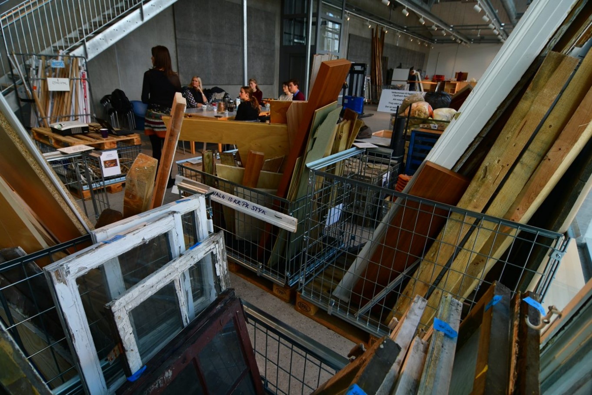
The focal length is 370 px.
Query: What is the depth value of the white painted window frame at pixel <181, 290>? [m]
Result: That's 1.249 m.
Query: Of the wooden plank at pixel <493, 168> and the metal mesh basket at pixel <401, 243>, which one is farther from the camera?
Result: Probably the metal mesh basket.
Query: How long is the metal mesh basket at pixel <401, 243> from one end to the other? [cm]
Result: Maybe 123.7 cm.
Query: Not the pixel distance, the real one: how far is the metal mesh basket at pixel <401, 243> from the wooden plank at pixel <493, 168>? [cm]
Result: Around 52.9 cm.
